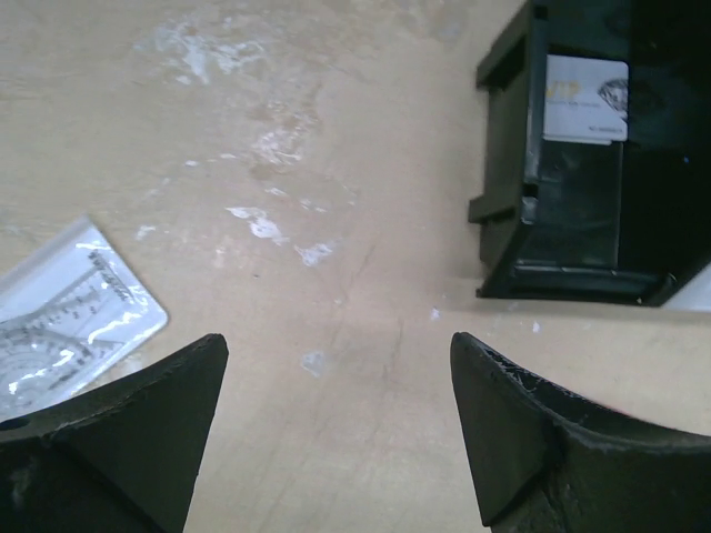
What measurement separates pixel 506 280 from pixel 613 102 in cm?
15.9

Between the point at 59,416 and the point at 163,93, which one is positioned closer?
the point at 59,416

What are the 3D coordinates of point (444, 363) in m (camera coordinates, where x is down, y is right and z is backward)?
(0.062, 0.056, -0.287)

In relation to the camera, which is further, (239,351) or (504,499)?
(239,351)

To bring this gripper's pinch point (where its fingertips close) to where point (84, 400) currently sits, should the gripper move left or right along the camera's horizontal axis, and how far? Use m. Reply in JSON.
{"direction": "left", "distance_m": 0.048}

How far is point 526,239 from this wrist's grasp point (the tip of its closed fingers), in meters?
0.123

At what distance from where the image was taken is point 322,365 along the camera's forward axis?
0.912ft

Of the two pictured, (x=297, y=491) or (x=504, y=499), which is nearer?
(x=504, y=499)

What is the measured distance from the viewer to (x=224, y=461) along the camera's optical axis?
0.271m

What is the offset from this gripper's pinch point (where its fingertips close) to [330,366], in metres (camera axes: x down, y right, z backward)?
(0.037, -0.012, -0.130)

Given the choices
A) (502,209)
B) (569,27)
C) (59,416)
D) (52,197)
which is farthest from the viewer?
(569,27)

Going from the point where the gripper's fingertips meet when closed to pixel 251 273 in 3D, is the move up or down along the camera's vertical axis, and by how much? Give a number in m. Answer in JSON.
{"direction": "up", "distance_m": 0.023}

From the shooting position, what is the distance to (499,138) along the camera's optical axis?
0.863 feet

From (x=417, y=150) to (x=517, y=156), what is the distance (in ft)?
0.261

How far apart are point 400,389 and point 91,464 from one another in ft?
0.749

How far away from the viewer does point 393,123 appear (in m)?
0.284

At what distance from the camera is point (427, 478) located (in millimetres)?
285

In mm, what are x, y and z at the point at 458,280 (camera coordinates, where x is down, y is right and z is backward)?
(7, 65, -288)

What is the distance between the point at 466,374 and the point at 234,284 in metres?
0.183

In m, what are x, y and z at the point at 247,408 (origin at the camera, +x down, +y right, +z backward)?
(0.087, -0.072, -0.273)

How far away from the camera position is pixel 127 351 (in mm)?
264

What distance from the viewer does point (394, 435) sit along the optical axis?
0.283 meters

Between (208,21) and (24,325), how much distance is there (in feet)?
0.716

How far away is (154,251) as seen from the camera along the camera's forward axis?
268 mm

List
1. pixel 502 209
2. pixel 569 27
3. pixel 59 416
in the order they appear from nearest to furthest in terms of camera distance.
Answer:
pixel 59 416 < pixel 502 209 < pixel 569 27

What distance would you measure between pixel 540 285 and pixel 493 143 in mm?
94

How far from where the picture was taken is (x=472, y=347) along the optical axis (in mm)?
127
